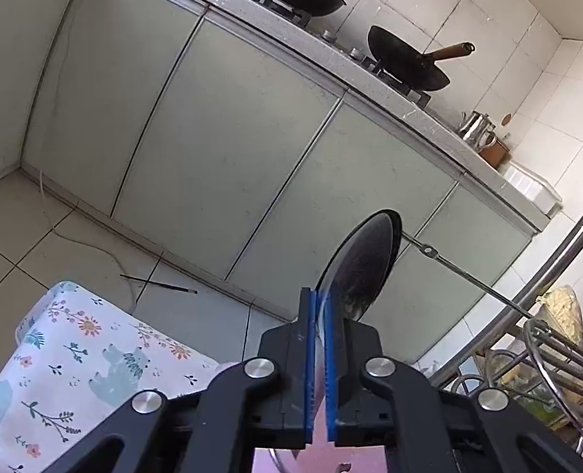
How far back from the lens is pixel (412, 186)? Use cm. Just the number. 92.1
Please tell me the depth of pixel (216, 59) as seen from the camera. Use cm. Just the number. 77.0
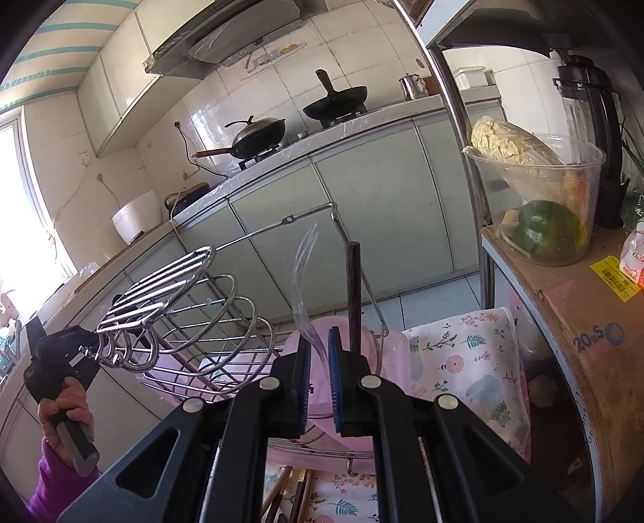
How far back from the lens is pixel (401, 248)? Use cm. Just the number. 96.4
Please tell me the depth of pixel (391, 392) as seen from the camera. Use cm. Just the number. 7.2
